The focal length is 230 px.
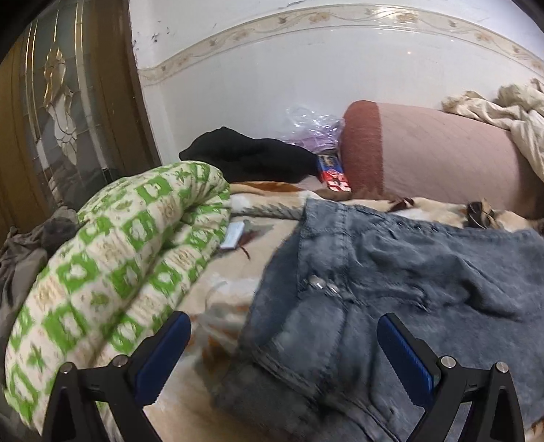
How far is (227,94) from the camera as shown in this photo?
2.580ft

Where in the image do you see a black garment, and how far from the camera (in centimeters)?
(249,159), 53.2 centimeters

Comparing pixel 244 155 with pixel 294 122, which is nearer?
pixel 244 155

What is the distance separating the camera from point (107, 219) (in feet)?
0.688

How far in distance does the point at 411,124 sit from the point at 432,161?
104 mm

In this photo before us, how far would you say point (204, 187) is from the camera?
344 millimetres

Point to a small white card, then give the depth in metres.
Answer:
(234, 236), 0.388 metres

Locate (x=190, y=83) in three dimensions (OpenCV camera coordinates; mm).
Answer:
(-359, -612, 804)

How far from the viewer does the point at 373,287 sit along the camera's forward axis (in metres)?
0.231

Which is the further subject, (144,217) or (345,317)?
(144,217)

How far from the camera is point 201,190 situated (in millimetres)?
339

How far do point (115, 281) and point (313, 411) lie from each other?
222 millimetres

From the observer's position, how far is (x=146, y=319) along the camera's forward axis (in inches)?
8.56

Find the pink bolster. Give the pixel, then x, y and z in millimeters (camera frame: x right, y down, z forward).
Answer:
(435, 157), at (359, -154, 389)

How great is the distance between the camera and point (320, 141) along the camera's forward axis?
0.531m

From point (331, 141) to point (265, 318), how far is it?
455mm

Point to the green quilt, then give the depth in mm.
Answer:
(106, 274), 179 mm

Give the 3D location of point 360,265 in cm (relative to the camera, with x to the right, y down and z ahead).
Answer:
(10.7, 5.2, 25.3)

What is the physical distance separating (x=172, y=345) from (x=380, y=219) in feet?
1.114

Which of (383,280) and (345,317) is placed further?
(383,280)

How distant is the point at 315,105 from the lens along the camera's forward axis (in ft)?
2.296
